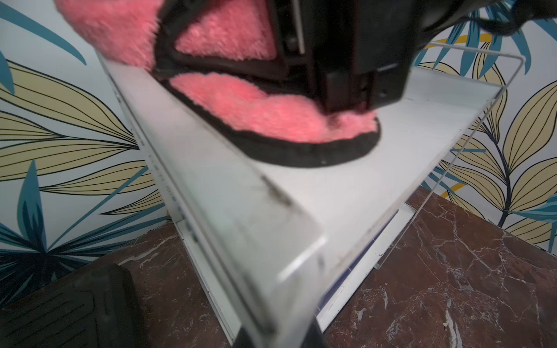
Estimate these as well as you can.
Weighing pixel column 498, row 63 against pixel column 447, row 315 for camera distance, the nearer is pixel column 447, row 315.
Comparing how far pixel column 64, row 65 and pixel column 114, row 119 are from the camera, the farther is pixel column 114, row 119.
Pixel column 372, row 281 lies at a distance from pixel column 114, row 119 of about 55cm.
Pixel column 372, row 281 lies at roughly 39cm from the camera.
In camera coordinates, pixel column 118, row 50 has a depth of 8cm.
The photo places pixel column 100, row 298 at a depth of 27cm.
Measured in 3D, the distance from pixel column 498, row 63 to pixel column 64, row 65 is 85cm.
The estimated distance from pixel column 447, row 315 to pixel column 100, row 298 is 57cm.
